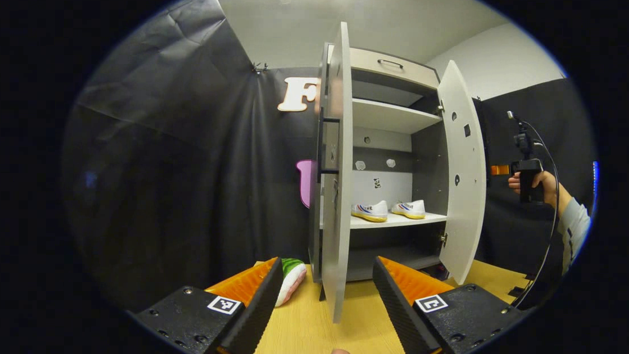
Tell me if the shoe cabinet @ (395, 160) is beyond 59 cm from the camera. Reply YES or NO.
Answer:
YES
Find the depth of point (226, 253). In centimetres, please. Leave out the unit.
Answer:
72.4
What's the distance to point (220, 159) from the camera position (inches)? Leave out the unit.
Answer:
29.5
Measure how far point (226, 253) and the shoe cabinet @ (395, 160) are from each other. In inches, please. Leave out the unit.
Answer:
38.9
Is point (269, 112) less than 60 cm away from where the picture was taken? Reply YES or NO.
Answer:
NO
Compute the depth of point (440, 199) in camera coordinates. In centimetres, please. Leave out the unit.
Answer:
61.0
